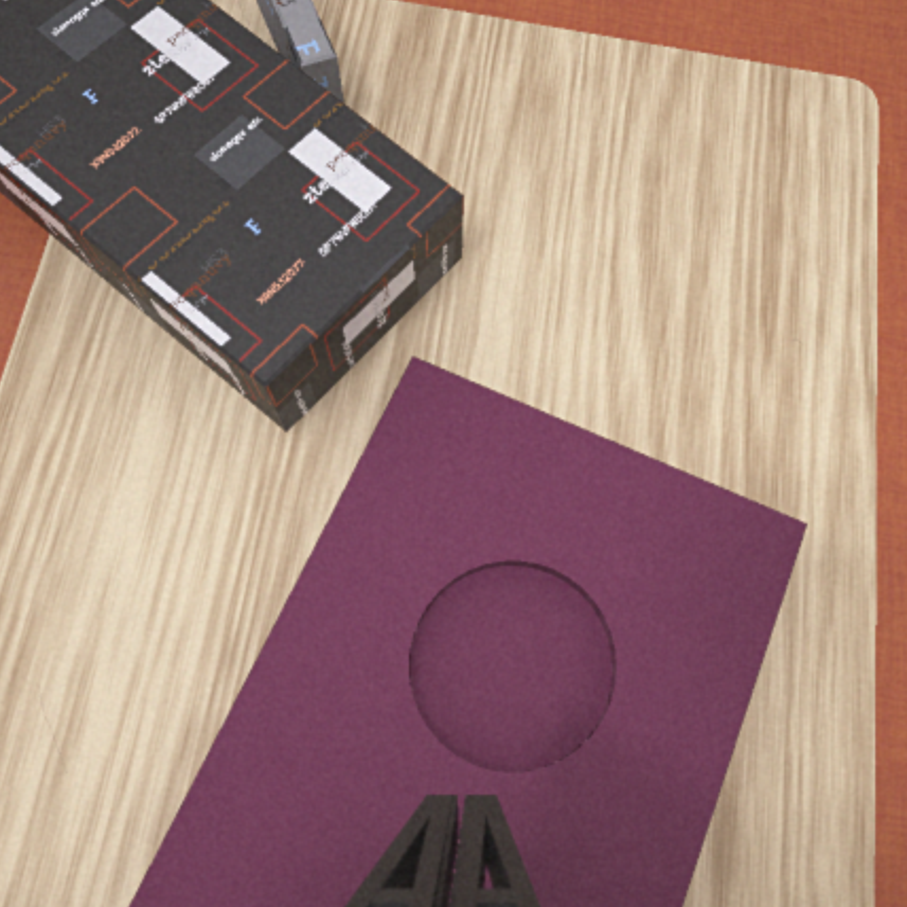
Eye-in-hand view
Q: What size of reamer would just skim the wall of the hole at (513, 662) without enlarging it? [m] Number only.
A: 0.049
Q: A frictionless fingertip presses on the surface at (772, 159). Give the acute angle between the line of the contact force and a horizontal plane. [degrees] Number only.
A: 90
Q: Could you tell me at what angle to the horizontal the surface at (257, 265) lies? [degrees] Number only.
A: 0
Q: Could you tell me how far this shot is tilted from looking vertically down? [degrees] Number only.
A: 19
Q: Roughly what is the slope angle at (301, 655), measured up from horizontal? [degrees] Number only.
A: 0
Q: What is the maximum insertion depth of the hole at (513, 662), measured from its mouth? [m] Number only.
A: 0.006
